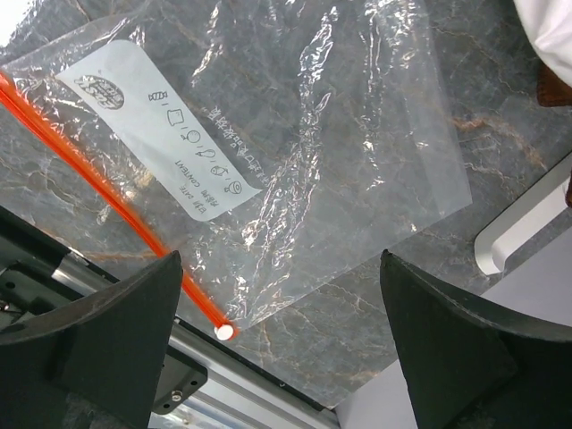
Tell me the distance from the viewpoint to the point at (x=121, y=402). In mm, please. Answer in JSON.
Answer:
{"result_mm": 95}
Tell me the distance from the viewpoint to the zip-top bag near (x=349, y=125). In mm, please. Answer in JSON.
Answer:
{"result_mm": 267}
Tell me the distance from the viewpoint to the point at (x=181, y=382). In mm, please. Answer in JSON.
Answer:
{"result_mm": 338}
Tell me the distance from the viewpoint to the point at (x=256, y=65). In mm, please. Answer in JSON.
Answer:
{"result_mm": 237}
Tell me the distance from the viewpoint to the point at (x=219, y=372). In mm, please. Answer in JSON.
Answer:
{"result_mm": 353}
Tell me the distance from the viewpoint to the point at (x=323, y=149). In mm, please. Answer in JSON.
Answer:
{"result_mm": 272}
